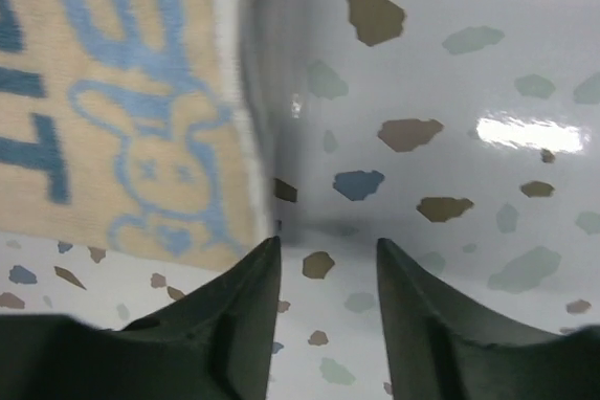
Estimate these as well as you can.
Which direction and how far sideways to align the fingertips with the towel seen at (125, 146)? My estimate is 75 mm to the left.
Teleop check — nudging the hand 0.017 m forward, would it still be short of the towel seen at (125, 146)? Yes.
